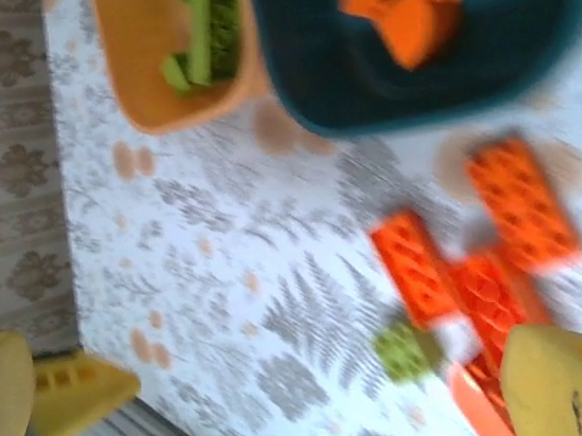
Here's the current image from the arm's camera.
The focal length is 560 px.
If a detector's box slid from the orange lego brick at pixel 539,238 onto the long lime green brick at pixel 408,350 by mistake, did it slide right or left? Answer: Left
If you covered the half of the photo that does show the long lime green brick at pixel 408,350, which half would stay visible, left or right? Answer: Left
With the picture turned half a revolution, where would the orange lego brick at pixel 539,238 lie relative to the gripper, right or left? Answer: Left
